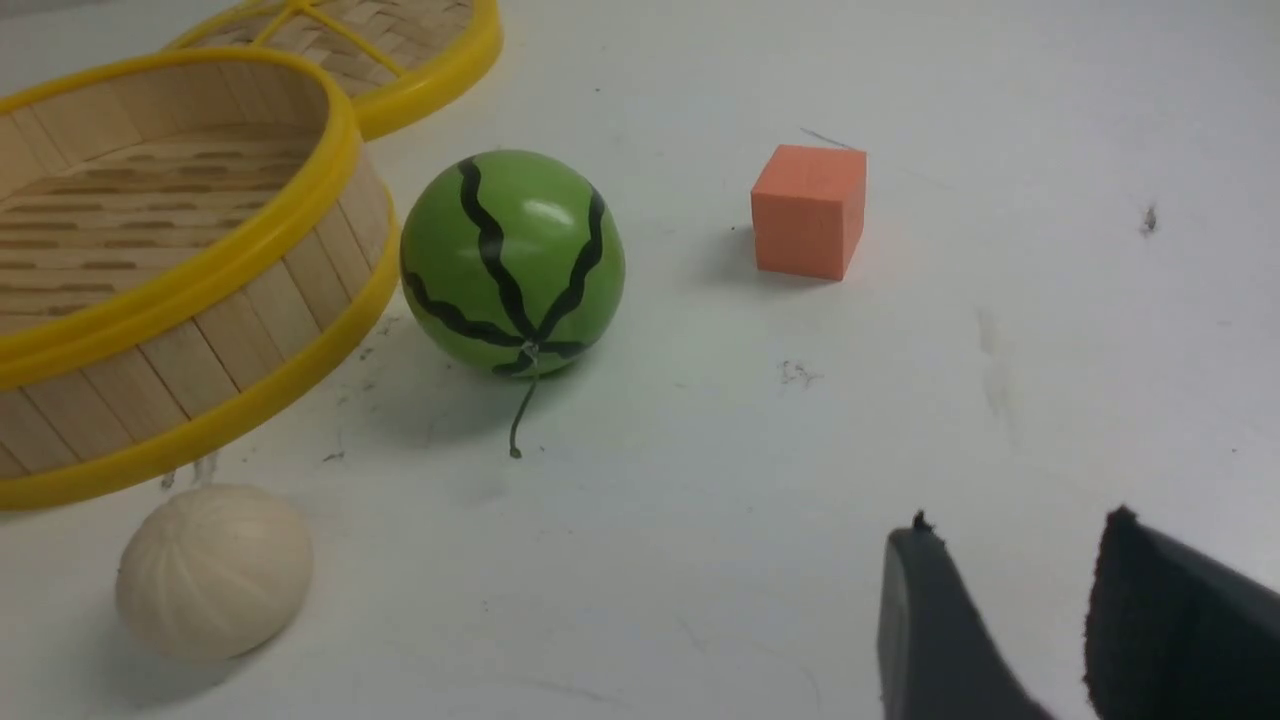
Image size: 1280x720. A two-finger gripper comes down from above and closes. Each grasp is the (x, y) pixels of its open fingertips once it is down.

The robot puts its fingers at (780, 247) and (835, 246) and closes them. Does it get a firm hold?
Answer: No

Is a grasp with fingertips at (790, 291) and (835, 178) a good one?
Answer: Yes

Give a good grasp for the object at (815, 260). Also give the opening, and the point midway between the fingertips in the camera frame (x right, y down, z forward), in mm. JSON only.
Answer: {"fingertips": [[742, 223], [888, 238]], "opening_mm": 58, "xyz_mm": [60, -57, 354]}

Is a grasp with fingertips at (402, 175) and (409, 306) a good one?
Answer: No

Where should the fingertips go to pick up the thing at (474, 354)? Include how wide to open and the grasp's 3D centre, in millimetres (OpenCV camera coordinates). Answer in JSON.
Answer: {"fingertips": [[384, 291], [635, 254]], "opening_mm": 85, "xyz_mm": [-50, -34, 301]}

